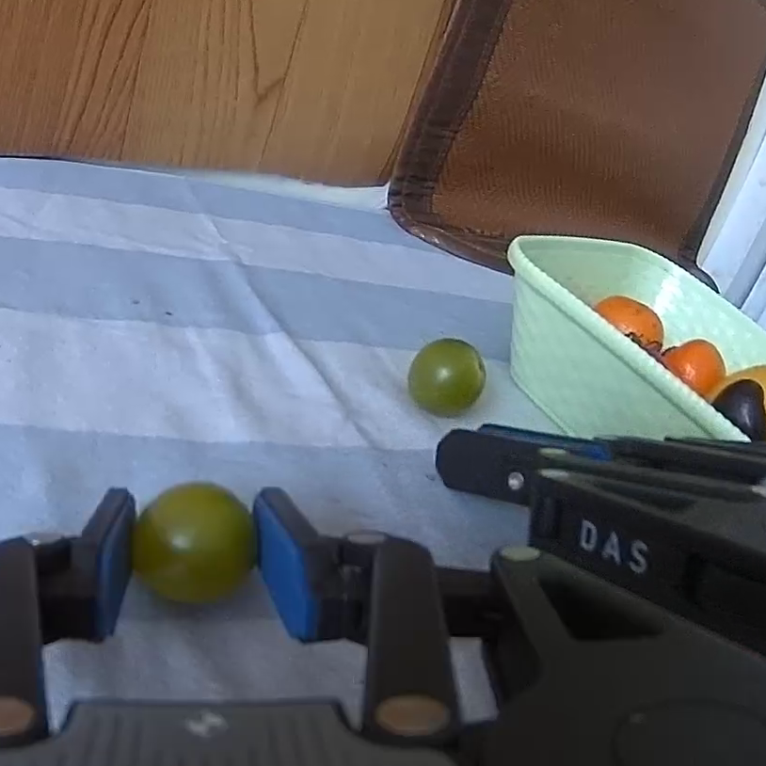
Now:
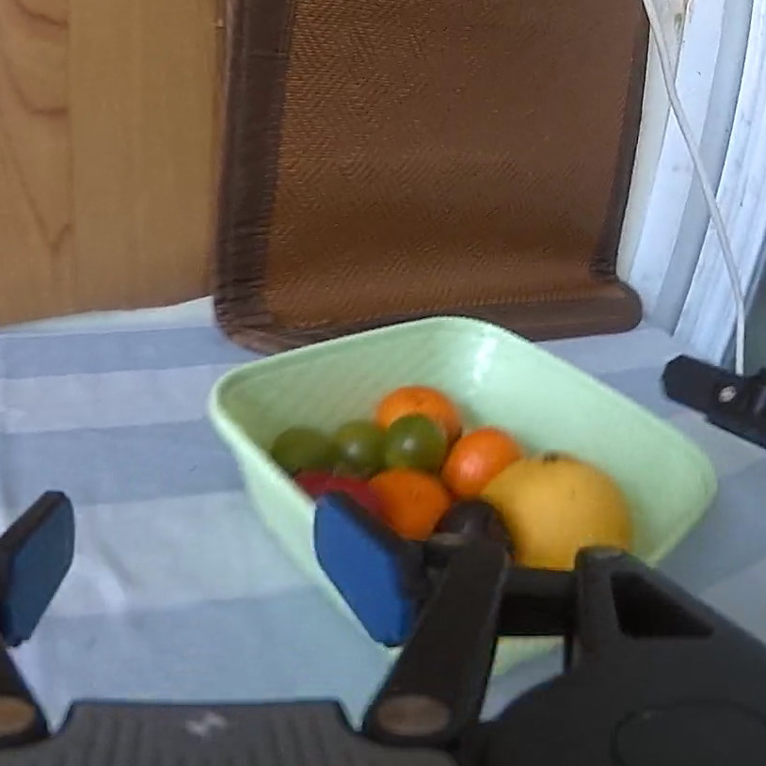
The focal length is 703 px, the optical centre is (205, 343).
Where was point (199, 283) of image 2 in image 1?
[378, 172]
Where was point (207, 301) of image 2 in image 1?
[379, 191]
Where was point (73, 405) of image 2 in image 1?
[298, 251]
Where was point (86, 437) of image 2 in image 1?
[325, 283]
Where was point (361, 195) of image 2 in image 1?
[537, 126]
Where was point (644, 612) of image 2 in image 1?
on the gripper
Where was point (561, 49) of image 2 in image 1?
[710, 50]
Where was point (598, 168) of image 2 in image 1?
[707, 163]
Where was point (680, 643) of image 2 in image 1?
on the gripper
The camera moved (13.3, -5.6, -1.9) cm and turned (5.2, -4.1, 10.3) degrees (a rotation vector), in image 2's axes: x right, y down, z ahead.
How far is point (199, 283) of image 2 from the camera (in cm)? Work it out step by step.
In image 1: (378, 172)
Lens distortion: too large to triangulate
Depth ~ 47.2 cm
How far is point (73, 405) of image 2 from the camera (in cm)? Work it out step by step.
In image 1: (298, 251)
Lens distortion: small
With the camera's turn undone = (298, 251) rotated by (-5.2, 4.1, -10.3) degrees = (336, 295)
Shift in x = 336 - 73 = 263 px
Pixels from centre = 336 - 205 = 131 px
Depth = (focal length * move right - pixels from centre * move ahead) / shift = (703 * 13.3 - 131 * (-1.9)) / 263 = (9349.9 - (-248.9)) / 263 = 9598.8 / 263 = 36.5 cm
